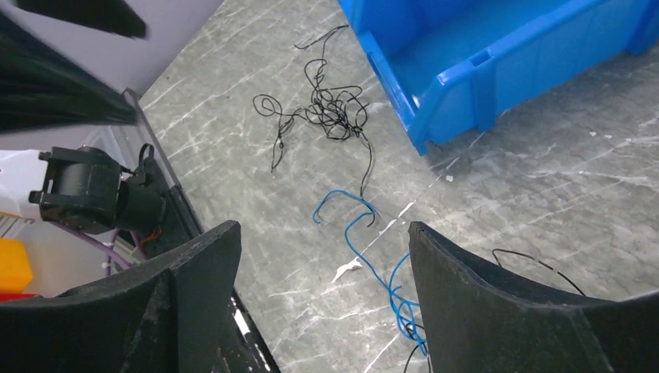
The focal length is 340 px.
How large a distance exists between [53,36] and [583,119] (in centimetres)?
71.5

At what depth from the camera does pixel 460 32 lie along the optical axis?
363 millimetres

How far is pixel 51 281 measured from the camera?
0.576 metres

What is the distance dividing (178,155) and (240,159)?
128mm

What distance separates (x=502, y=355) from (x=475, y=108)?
0.258 metres

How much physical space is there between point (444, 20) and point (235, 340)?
420mm

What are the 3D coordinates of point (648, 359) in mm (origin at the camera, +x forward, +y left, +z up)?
(38, -36, -20)

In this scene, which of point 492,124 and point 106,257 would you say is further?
point 106,257

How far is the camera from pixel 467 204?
1.024 ft

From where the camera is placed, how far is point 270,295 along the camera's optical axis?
37.8cm

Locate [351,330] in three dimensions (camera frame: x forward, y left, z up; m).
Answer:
(0.326, -0.021, -0.137)

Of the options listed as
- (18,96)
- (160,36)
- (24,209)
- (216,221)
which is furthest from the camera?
(160,36)

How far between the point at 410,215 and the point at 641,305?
0.299 metres

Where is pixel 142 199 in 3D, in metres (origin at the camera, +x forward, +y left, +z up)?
(0.451, 0.244, -0.018)

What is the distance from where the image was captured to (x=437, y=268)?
10.6 centimetres

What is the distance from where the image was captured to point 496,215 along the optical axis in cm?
29.9

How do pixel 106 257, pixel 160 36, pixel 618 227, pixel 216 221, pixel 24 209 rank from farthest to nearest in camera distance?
pixel 160 36 > pixel 106 257 > pixel 216 221 > pixel 24 209 > pixel 618 227

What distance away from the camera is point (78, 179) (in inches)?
14.73

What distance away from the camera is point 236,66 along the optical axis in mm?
527

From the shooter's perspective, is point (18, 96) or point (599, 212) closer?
point (18, 96)

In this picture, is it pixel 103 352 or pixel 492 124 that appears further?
pixel 492 124

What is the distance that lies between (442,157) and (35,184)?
41.6cm

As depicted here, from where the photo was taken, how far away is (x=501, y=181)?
0.305 metres
